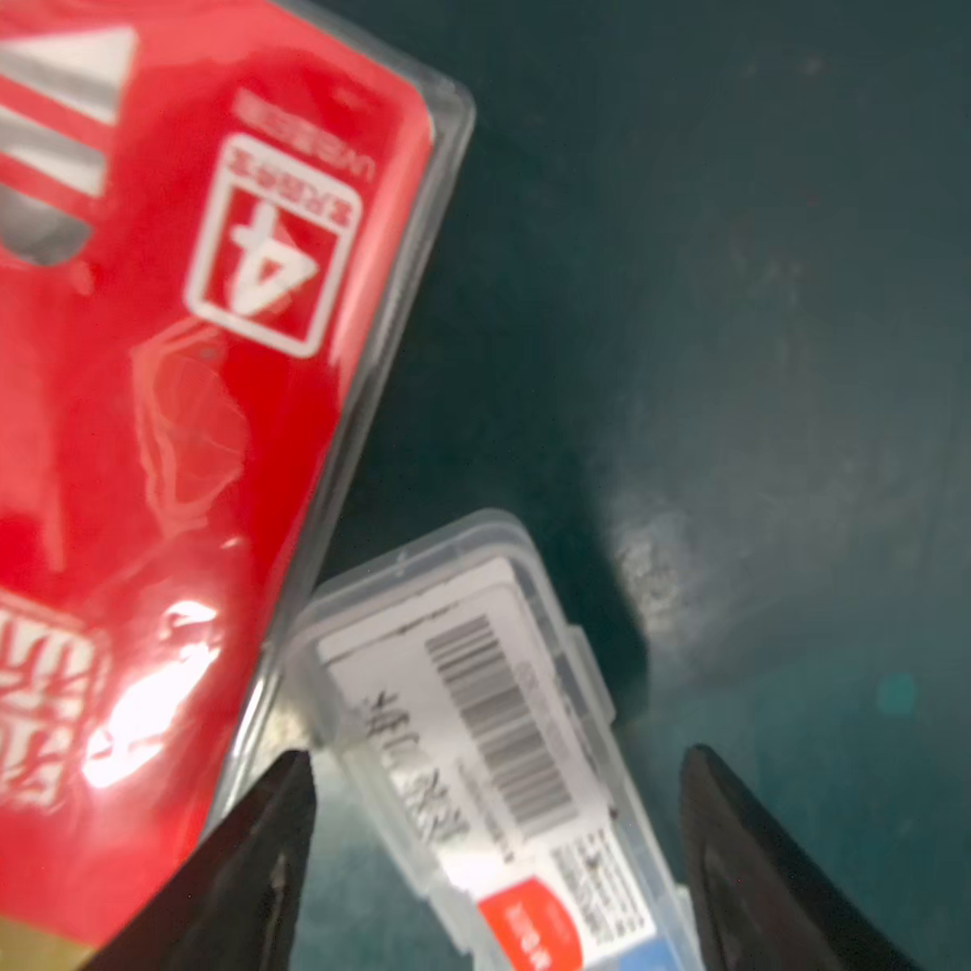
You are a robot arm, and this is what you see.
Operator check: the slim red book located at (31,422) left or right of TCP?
left

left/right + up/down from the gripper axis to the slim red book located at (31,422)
Move the gripper 6.3 centimetres to the left and 6.0 centimetres up.

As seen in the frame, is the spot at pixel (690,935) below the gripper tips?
Yes.

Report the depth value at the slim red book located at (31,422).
That's 7.8 centimetres.

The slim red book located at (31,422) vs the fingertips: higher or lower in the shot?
In the shot, the slim red book located at (31,422) appears higher than the fingertips.

